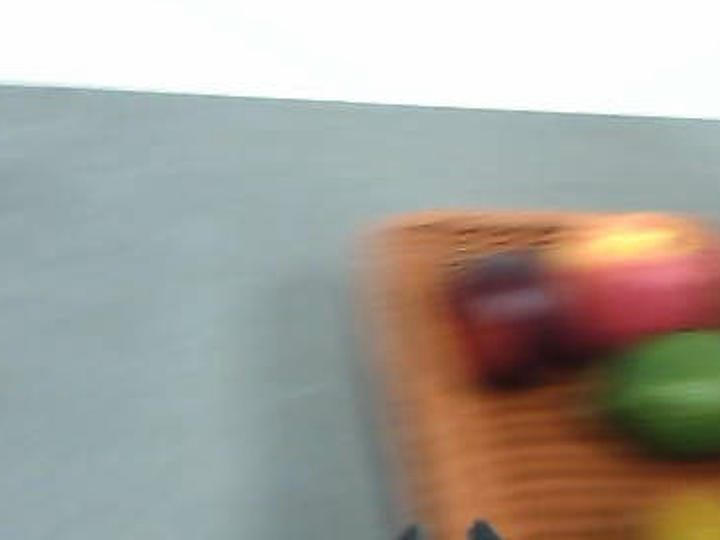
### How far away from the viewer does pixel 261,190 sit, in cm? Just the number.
59.1

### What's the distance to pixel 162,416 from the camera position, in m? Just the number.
0.400

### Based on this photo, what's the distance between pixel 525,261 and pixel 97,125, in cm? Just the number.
37.8

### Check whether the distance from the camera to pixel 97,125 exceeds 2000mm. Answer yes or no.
no

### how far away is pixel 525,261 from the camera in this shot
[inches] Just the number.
15.6

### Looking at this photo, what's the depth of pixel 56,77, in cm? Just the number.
70.1

